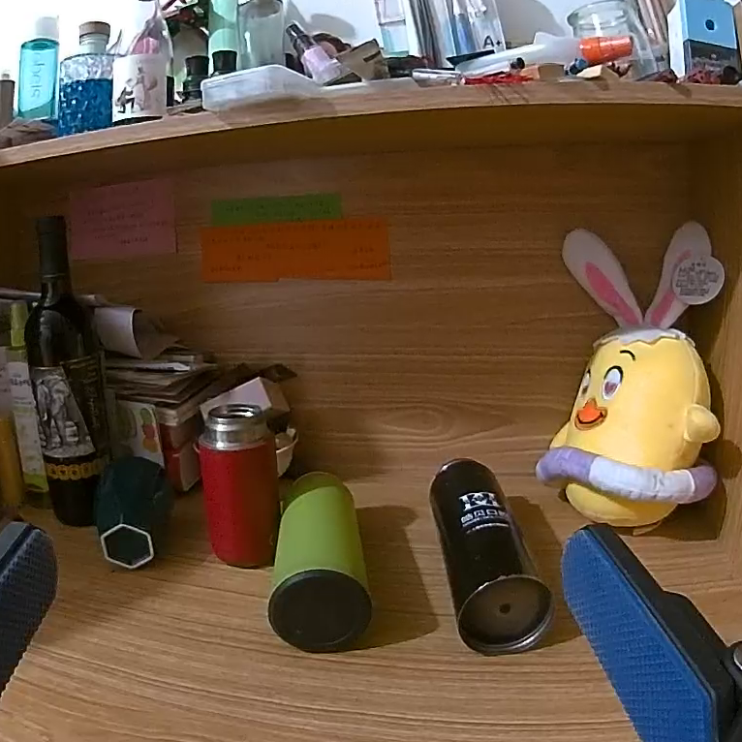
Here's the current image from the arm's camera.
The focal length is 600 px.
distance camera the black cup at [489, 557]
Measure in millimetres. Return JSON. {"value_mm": 354}
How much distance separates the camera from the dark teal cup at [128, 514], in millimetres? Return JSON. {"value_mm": 459}
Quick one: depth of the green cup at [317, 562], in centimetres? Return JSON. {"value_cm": 36.1}
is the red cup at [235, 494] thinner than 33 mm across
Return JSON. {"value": false}
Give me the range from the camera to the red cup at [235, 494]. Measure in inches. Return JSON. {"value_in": 17.9}
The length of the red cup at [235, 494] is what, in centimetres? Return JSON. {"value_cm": 13.6}
